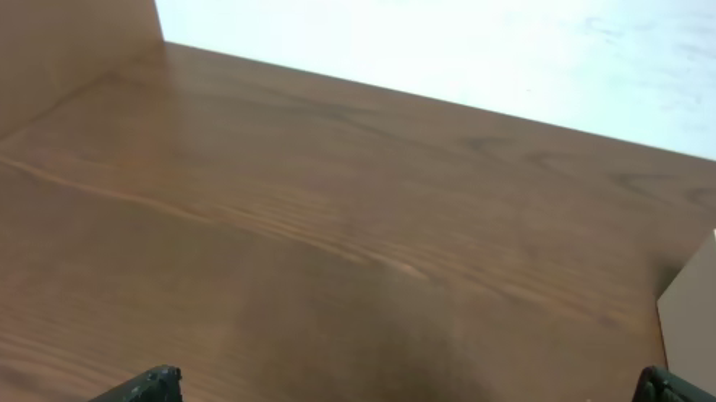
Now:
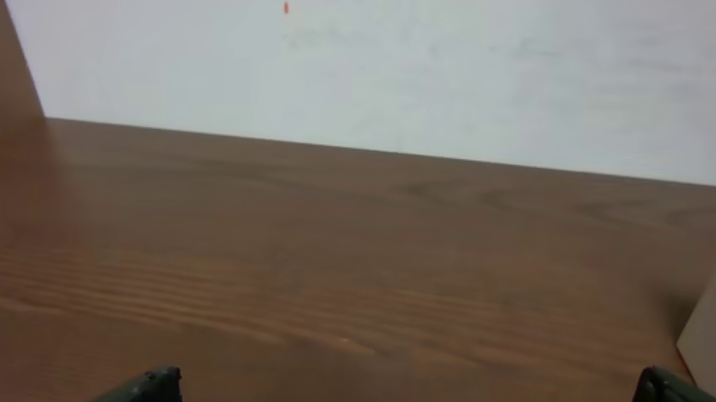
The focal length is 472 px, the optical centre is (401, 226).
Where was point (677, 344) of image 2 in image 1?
[657, 302]
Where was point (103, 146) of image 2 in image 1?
[214, 75]
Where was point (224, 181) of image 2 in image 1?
[315, 120]
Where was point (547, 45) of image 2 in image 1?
[610, 25]
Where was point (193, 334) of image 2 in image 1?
[301, 249]
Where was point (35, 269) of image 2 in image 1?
[185, 185]
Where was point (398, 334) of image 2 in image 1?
[447, 267]
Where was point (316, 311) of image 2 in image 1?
[388, 242]
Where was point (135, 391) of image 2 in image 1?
on the gripper
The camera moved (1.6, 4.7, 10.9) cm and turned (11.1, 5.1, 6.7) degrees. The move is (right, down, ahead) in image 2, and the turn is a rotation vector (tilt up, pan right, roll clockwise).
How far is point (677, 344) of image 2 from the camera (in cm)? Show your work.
Same point in image 1: (657, 302)
Lens distortion: small
Corrected for the turn = (657, 302) rotated by (-11.1, -5.1, -6.7) degrees = (627, 365)
Shift in x = 627 - 677 = -50 px
Pixels from centre = 627 - 401 = 226 px
Depth = (focal length · move right - pixels from centre · move ahead) / shift = (472 · 1.6 - 226 · 10.9) / (-50) = (755.2 - 2463.4) / (-50) = -1708.2 / (-50) = 34.2 cm
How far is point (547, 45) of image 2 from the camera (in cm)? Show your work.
Same point in image 1: (610, 25)
Lens distortion: small
Corrected for the turn = (610, 25) rotated by (-11.1, -5.1, -6.7) degrees = (533, 112)
Shift in y = 112 - 45 = 67 px
Pixels from centre = 112 - 226 = -114 px
Depth = (focal length · move down - pixels from centre · move ahead) / shift = (472 · 4.7 - (-114) · 10.9) / 67 = (2218.4 - (-1242.6)) / 67 = 3461 / 67 = 51.7 cm
